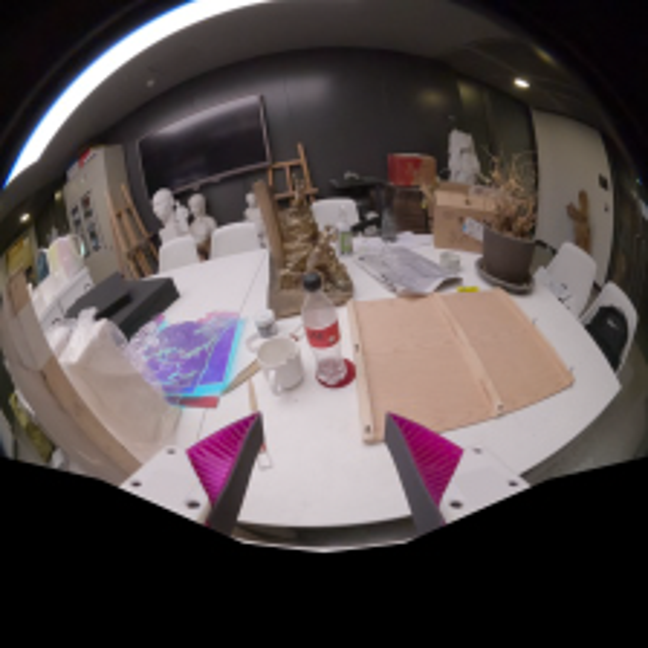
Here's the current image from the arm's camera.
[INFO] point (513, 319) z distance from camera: 60.2 cm
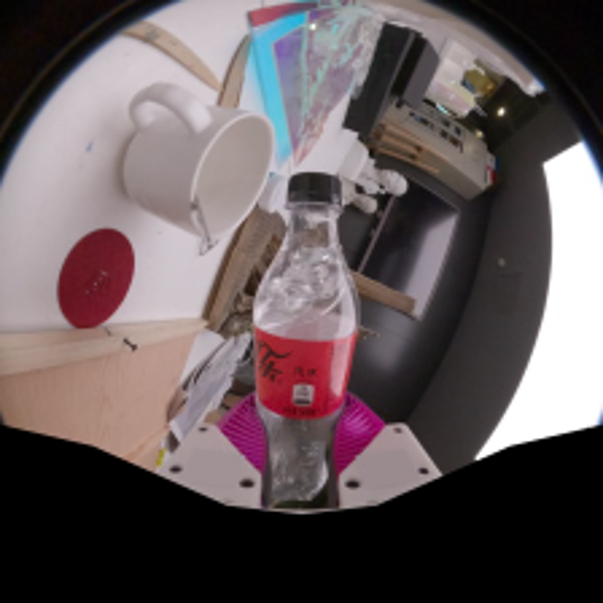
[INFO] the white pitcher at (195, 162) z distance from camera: 8.7 cm
